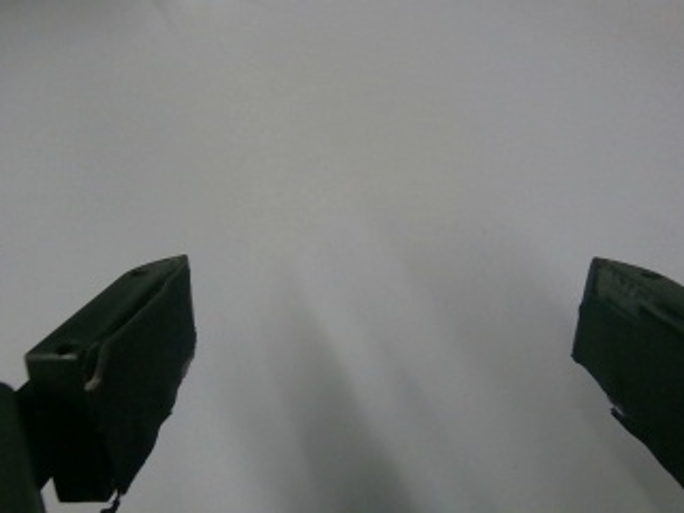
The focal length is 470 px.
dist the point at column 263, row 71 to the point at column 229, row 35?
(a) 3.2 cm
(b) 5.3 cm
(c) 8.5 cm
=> (b)
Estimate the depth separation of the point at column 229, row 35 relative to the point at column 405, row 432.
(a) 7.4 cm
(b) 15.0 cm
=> (b)
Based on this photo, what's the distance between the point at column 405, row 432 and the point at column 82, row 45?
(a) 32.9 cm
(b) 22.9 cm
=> (a)
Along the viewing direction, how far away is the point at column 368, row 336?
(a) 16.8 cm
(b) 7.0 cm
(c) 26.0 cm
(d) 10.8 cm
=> (a)
